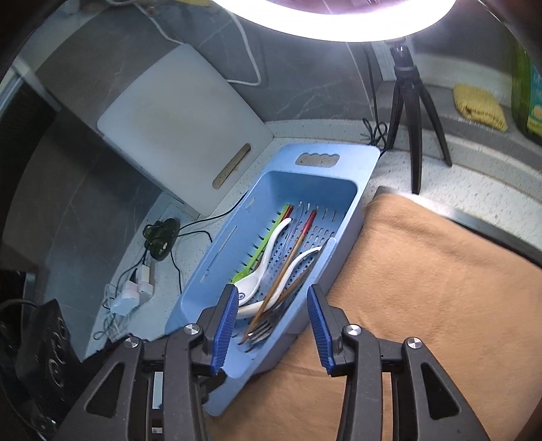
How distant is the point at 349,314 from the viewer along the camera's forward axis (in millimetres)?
203

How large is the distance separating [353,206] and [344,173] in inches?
2.13

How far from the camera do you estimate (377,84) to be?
0.279 meters

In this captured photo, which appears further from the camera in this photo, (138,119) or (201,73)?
(201,73)

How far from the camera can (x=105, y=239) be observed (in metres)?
0.545

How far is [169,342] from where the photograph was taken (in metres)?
0.069

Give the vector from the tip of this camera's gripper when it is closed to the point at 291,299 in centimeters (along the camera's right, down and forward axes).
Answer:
(2.5, 4.9, 14.3)

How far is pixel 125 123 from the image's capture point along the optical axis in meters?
0.303

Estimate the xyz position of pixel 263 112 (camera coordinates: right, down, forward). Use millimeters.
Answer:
(-22, -309, 461)

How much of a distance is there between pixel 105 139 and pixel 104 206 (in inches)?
12.53

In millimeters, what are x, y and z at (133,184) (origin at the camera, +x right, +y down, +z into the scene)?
(-463, -172, 572)

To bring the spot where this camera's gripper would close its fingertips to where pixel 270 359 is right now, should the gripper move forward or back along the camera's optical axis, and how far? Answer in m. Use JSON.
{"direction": "forward", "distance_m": 0.075}

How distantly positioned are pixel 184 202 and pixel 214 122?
0.650ft

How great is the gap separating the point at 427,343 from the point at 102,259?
85.0 centimetres

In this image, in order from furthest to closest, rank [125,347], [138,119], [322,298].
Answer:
[138,119], [322,298], [125,347]

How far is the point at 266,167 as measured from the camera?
0.337 m

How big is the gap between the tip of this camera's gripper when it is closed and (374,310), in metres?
0.130

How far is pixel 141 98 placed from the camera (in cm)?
30.0

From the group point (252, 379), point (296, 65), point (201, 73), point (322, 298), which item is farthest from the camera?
point (201, 73)

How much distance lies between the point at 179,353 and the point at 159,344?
0.015 meters

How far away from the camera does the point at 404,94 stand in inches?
6.77

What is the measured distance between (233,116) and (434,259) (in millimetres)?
485

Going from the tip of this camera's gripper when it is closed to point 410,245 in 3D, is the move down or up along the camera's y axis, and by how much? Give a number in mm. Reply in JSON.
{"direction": "up", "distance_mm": 26}

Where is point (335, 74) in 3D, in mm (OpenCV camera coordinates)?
(106, -270, 261)

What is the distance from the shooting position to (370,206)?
0.255 meters

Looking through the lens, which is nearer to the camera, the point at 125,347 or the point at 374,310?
the point at 125,347

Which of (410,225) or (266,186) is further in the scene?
(266,186)
